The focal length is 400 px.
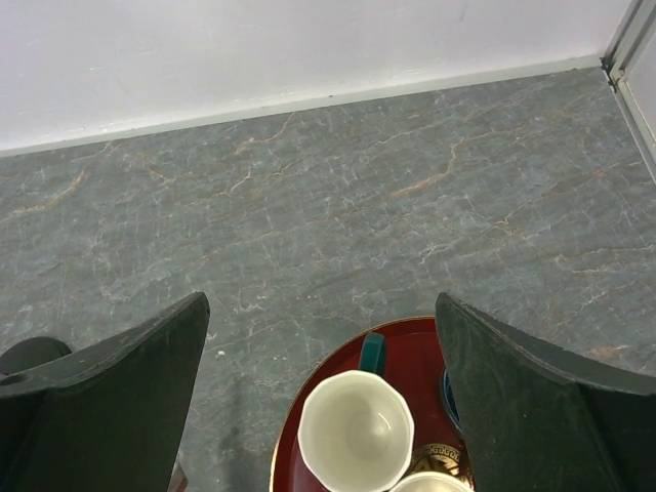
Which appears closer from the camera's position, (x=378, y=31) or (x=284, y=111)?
(x=378, y=31)

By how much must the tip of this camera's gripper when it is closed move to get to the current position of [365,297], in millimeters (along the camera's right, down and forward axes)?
(46, 36, 300)

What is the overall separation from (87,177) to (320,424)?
54.1 centimetres

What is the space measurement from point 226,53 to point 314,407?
18.63 inches

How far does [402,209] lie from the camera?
1.603 ft

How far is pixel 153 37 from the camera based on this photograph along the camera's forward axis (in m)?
0.52

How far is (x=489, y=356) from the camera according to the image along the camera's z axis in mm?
101

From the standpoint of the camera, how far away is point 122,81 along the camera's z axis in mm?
581

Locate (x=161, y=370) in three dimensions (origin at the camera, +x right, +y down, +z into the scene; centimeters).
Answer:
(-4.4, 3.3, 10.6)

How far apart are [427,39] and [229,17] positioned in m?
0.26

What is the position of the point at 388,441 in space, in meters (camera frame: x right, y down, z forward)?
(0.045, 0.140, 0.286)

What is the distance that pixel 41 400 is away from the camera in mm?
62

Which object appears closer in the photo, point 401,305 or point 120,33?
point 401,305

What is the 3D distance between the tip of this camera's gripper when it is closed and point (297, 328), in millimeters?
308

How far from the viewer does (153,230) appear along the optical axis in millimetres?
545

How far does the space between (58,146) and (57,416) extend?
2.438 ft

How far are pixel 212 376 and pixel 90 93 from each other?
469mm

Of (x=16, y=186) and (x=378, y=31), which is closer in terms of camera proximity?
(x=378, y=31)

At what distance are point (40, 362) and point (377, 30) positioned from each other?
0.58 m

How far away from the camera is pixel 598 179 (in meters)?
0.46

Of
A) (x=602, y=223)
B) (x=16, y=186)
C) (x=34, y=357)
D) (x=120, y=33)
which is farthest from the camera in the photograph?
(x=16, y=186)

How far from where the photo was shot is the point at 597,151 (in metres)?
0.47

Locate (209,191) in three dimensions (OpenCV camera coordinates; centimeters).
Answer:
(-16.2, -7.7, 55.6)

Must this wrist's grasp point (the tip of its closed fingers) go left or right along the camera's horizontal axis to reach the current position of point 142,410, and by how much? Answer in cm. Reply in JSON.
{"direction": "left", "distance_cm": 4.2}

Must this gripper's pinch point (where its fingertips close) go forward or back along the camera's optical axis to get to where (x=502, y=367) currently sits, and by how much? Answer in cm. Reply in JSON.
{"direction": "back", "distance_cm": 5.6}

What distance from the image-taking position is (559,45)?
53.9 centimetres

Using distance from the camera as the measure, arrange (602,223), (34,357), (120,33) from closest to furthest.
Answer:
(602,223) < (34,357) < (120,33)
